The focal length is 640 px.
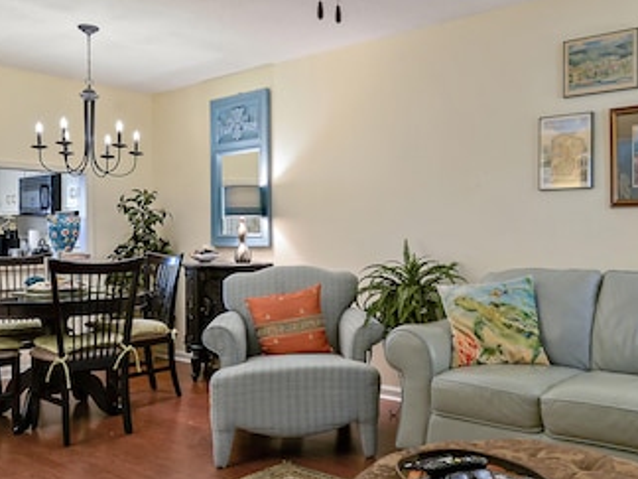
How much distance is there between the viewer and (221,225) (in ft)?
19.3

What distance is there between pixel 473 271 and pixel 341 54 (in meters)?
1.96

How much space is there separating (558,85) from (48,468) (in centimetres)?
343

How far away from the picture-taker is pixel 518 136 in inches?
152

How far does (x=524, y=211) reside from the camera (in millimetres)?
3820

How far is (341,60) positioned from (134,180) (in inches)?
103

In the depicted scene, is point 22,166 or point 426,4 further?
point 22,166

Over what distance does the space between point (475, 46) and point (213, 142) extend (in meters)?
2.69

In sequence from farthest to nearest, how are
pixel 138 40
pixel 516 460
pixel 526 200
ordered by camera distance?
pixel 138 40, pixel 526 200, pixel 516 460

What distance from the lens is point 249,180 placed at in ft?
18.3

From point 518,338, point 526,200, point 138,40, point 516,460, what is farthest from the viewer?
point 138,40

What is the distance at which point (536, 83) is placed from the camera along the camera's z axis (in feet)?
12.4

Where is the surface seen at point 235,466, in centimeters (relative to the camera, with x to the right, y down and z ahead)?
(-40, 113, 323)

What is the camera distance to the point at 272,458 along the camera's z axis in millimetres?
3327

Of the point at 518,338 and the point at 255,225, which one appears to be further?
the point at 255,225

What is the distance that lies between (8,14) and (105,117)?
1.97 meters

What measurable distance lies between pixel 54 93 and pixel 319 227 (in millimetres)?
2660

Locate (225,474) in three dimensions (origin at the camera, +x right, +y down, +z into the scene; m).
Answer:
(-0.44, 1.13, 3.13)

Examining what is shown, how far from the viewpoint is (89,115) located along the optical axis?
4591 mm

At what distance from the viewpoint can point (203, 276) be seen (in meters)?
5.24

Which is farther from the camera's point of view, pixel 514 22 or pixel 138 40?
pixel 138 40

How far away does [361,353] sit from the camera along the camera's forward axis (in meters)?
3.54

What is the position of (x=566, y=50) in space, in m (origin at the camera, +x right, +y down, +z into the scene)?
(1.44, -1.10, 3.63)
